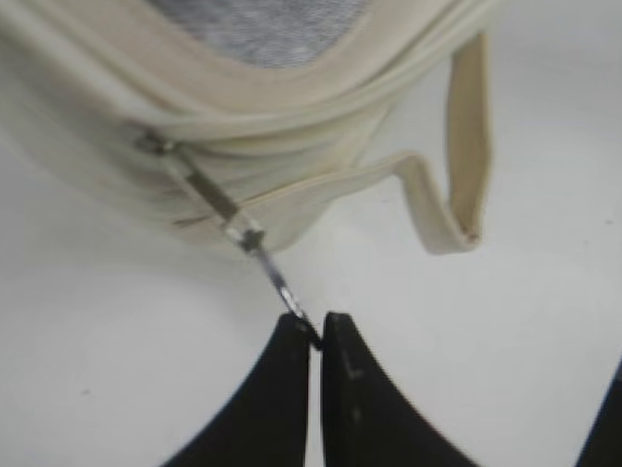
If I'm looking through this camera, how far away is pixel (27, 297)? (in m) Roughly is fine. Answer: 0.18
If I'm looking through this camera, how far away is pixel (447, 428)? (in m) Roughly is fine. Answer: 0.20
If I'm looking through this camera, how far away is pixel (547, 23)? (in m) Roughly is fine. Answer: 0.23
If I'm looking through this camera, how far away is pixel (233, 288)? (in m) Roughly is fine. Answer: 0.19
